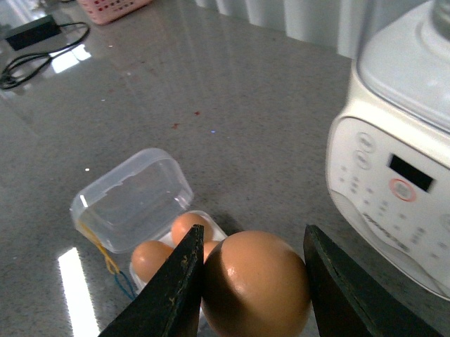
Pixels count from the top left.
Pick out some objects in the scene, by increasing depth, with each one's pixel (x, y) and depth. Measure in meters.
white kitchen appliance: [388, 154]; 0.182 m
clear plastic container: [219, 235]; 0.287 m
black power adapter: [22, 36]; 0.940 m

